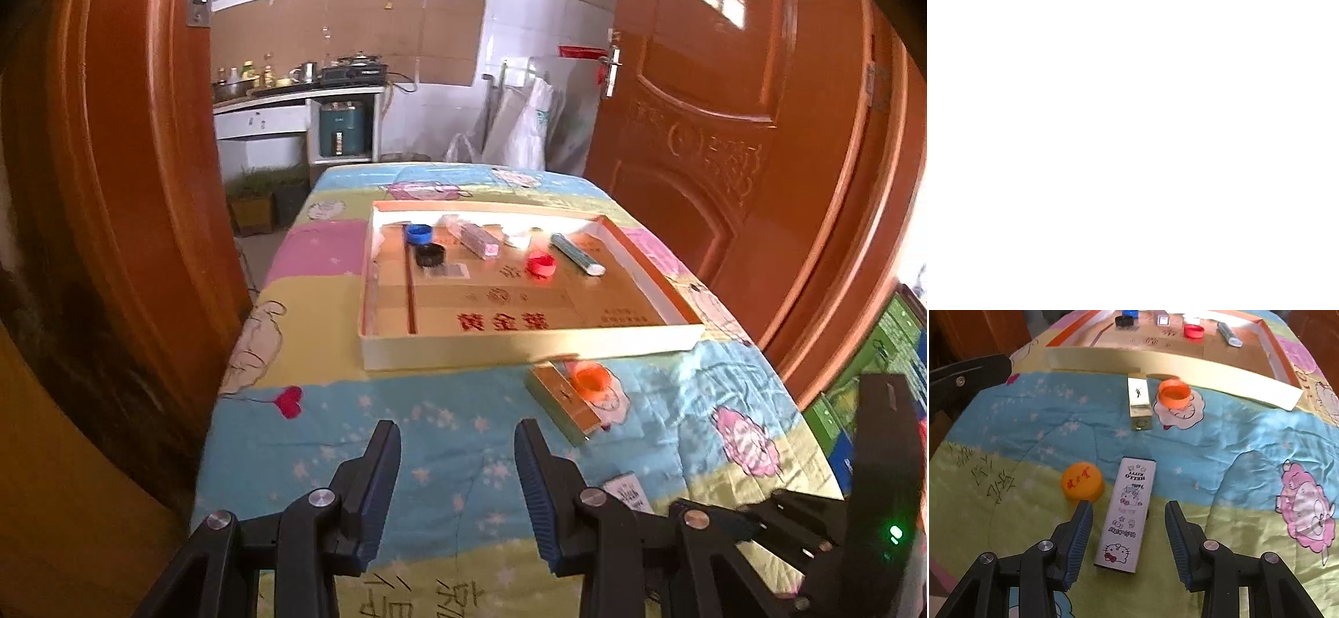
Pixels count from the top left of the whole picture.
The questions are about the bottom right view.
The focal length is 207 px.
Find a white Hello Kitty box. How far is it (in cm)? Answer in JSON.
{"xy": [1126, 518], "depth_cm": 12.3}
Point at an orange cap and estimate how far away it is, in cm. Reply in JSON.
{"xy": [1174, 395], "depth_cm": 18.4}
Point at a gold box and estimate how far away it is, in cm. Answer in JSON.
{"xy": [1139, 401], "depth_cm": 17.0}
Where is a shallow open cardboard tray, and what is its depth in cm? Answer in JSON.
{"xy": [1168, 366], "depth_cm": 19.1}
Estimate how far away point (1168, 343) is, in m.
0.246
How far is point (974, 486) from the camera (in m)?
0.148
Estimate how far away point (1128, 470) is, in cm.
14.1
